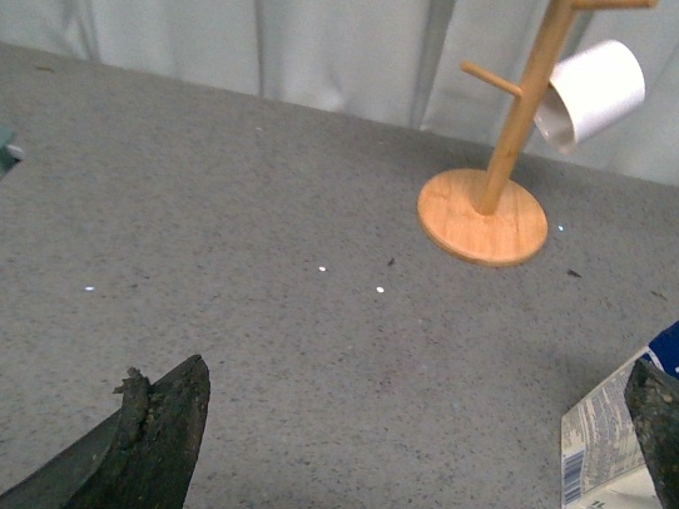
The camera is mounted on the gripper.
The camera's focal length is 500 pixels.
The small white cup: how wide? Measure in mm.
About 62 mm.
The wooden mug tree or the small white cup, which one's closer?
That's the small white cup.
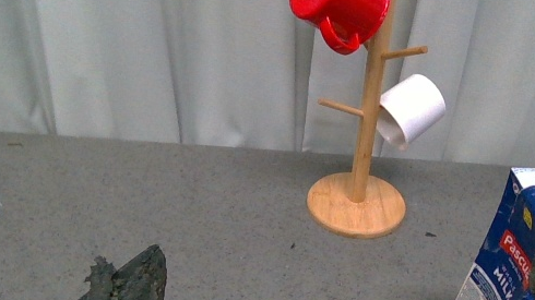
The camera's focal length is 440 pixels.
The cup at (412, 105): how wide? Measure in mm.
About 62 mm.
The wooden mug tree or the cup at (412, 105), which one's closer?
That's the cup.
